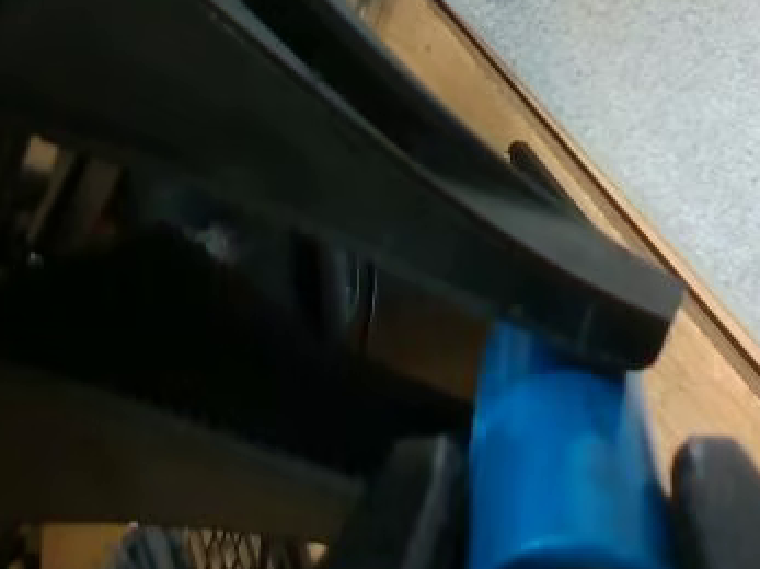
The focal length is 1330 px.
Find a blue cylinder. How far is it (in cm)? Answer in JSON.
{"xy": [566, 495], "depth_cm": 9.5}
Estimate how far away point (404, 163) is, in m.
0.128
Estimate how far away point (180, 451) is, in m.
0.137
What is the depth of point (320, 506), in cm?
13.7
